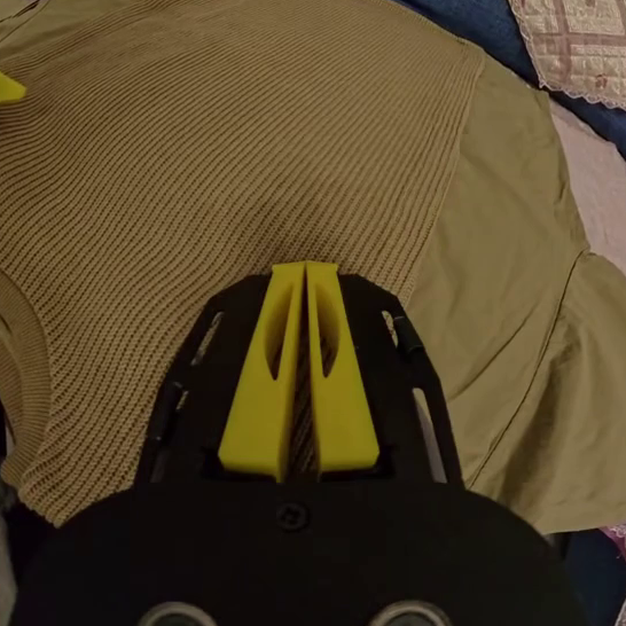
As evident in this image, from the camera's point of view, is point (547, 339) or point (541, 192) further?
point (541, 192)

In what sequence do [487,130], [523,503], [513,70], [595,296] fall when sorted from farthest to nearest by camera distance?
[513,70] > [487,130] > [595,296] > [523,503]

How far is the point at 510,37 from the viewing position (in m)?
0.406

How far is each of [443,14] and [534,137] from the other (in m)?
0.357

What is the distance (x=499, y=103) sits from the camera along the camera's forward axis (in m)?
0.367

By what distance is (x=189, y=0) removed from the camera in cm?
31.4

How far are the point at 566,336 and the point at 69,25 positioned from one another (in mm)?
642

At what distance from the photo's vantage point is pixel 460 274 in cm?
23.4

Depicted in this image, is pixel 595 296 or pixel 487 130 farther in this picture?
pixel 487 130

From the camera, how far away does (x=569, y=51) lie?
36.5 cm

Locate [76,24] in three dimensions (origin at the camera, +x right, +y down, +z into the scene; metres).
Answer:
(-0.300, -0.342, 0.226)

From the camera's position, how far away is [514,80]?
42.9cm

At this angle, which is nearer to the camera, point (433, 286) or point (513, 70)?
point (433, 286)

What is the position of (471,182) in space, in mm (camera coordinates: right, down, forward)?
(156, -123, 274)

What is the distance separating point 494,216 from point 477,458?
21.1 centimetres

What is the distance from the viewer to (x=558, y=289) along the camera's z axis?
249 millimetres

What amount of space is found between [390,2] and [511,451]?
2.461ft

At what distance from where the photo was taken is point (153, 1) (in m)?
0.290

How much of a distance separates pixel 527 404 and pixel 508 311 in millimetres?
78

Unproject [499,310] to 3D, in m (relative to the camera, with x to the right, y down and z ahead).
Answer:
(0.148, 0.001, 0.232)

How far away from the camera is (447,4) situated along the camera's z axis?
41.3 centimetres

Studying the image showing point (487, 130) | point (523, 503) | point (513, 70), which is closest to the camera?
point (523, 503)

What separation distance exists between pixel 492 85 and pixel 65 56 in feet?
1.964
